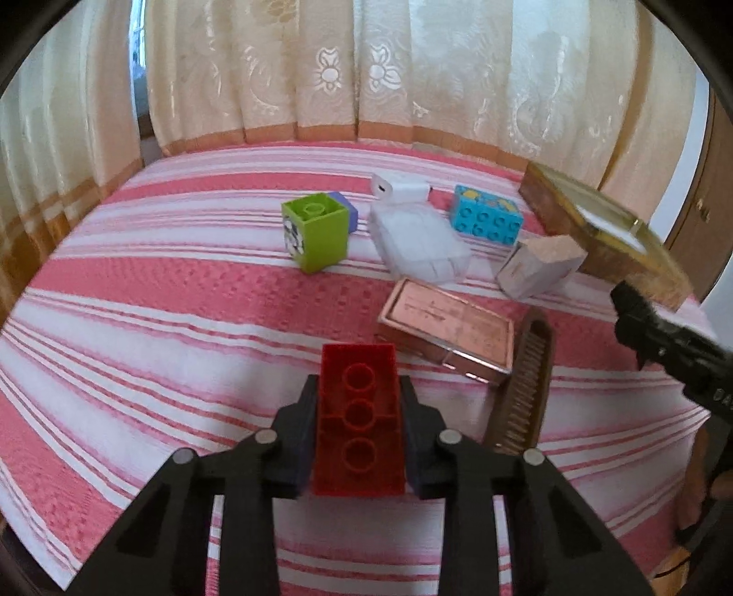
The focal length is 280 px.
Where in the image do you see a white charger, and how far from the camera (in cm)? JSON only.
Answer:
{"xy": [399, 186], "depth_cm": 23.9}

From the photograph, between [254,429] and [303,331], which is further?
[303,331]

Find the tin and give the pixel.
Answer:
(605, 229)

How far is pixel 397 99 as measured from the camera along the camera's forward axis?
0.328 meters

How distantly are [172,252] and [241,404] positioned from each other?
15.5cm

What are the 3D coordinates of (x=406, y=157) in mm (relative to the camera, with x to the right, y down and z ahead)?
(72, -235, 369)

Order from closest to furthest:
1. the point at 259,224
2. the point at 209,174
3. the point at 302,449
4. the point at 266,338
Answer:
the point at 302,449 < the point at 266,338 < the point at 259,224 < the point at 209,174

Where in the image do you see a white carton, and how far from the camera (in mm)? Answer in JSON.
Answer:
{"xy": [536, 266], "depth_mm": 153}

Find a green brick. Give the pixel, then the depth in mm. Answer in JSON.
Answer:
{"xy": [316, 234], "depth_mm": 160}

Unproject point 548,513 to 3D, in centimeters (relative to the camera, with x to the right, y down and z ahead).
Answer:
(4.6, 4.8, 4.2)

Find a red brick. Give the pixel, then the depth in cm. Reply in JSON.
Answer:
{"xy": [358, 413], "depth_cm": 10.4}

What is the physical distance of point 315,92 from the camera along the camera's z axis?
0.325 metres

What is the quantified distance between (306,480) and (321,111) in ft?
1.515

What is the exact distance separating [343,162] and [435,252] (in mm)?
235

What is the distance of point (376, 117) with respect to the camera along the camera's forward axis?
0.356 metres

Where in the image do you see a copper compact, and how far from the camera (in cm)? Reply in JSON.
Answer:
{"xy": [451, 330], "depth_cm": 13.8}

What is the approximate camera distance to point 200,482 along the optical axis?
61mm

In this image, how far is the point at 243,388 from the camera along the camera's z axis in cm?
12.9

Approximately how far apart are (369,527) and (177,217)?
300mm

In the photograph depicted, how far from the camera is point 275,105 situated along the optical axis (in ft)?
1.132

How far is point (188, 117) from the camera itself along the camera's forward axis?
0.335m

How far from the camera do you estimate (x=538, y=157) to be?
0.373 metres
